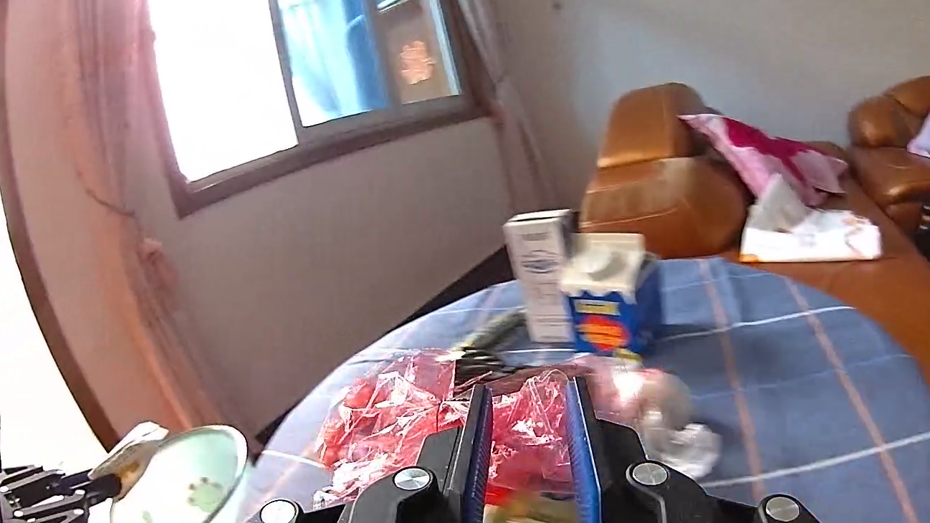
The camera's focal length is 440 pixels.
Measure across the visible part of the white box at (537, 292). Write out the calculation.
Physical size: about 13.4 cm
Opposite edges: (537, 341), (539, 212)
Apparent size = sqrt((539 - 537)^2 + (341 - 212)^2) = 129 px
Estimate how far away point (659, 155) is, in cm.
126.2
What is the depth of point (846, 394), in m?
0.254
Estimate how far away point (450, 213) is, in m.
2.170
